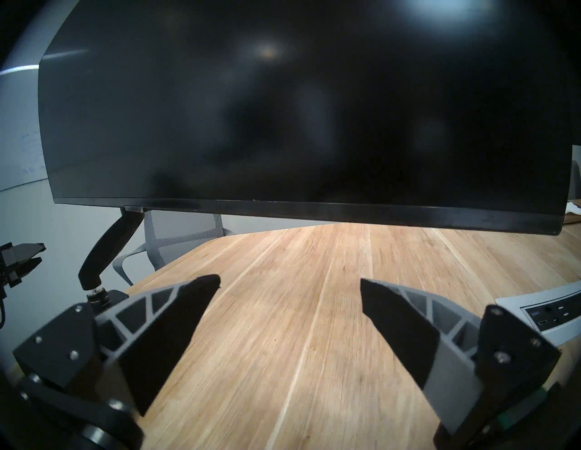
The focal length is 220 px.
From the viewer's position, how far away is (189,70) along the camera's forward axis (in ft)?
0.555

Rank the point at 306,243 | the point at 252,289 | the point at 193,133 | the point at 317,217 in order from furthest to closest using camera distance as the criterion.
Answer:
the point at 306,243 → the point at 252,289 → the point at 193,133 → the point at 317,217

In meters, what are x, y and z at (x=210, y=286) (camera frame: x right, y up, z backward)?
(-0.037, -0.032, -0.104)

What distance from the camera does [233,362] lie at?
26.8cm

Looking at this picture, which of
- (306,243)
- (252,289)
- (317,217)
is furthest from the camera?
(306,243)

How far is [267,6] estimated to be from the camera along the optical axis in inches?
5.02

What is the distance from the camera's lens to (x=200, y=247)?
788 mm

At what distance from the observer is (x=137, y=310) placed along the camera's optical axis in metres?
0.072

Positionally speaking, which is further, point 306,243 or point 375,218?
point 306,243

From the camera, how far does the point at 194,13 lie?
0.148 m

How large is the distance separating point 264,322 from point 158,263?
1.143m

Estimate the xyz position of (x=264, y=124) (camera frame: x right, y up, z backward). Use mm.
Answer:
(-17, 71, -159)

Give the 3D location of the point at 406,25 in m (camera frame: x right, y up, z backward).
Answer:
(0.068, 0.112, -0.102)

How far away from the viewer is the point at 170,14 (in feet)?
0.512

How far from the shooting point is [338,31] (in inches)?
4.67

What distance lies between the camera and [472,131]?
109mm

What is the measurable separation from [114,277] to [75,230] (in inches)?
18.78

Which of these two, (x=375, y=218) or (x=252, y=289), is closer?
(x=375, y=218)

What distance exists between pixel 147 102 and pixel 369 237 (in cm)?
57.4

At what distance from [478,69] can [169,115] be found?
0.239 metres

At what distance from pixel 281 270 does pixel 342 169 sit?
39.1 cm

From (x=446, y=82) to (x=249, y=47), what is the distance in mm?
131

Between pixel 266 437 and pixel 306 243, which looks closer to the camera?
pixel 266 437
